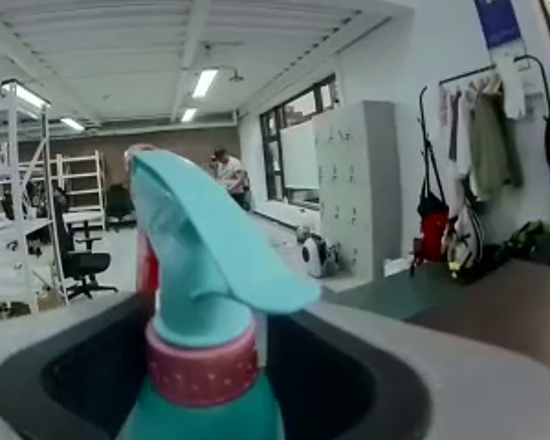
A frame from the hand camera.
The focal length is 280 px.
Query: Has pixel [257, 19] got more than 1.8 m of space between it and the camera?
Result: Yes
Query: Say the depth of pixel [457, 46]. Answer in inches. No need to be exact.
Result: Around 73 in.
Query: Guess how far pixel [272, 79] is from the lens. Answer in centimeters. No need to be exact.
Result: 457 cm.
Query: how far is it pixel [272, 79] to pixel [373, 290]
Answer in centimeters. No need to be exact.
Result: 394 cm
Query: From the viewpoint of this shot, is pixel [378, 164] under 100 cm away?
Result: No
